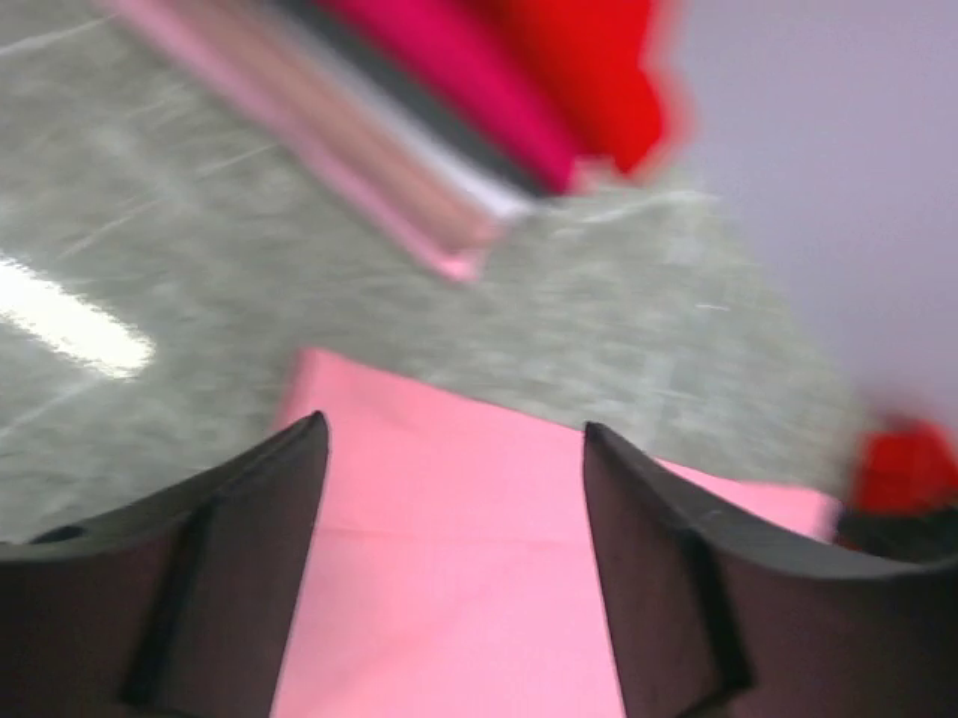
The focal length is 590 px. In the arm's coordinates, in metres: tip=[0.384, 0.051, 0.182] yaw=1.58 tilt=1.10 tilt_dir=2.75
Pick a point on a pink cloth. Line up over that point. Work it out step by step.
Pink cloth: pixel (434, 36)
Where the gripper would land: (252, 419)
Error right in the image: about 0.034 m
Error up in the image: about 0.157 m
Image right, in the arm's axes = (cos(yaw), sin(yaw)) = (cos(1.58), sin(1.58)) = (-0.009, 1.000)
Image up, in the arm's axes = (-sin(yaw), cos(yaw)) = (-1.000, -0.009)
Move = error right * image right + error up * image up = 0.034 * (-0.009, 1.000) + 0.157 * (-1.000, -0.009) = (-0.157, 0.033) m
New position = tip + move = (0.384, 0.051) + (-0.157, 0.033) = (0.227, 0.084) m
Distance to move = sqrt((-0.157)^2 + 0.033^2) = 0.160 m
Lined up before the move (within 0.02 m)? 0.160 >= 0.02, so no
